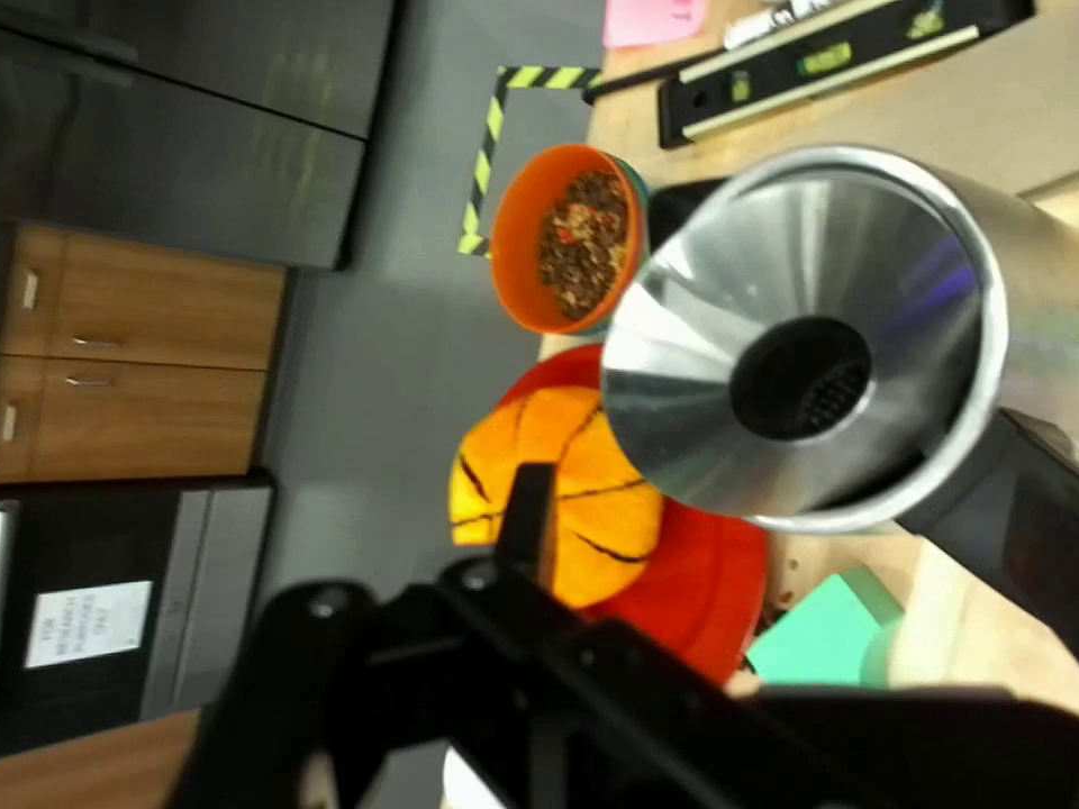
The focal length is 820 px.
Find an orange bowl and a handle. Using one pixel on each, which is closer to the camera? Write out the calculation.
Orange bowl: pixel (520, 248), depth ≈ 55.6 cm
Handle: pixel (1049, 539), depth ≈ 14.5 cm
Compare the depths: 14.5 < 55.6
Closer to the camera: handle
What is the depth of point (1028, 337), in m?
0.216
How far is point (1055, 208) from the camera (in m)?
0.407
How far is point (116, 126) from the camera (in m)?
1.921
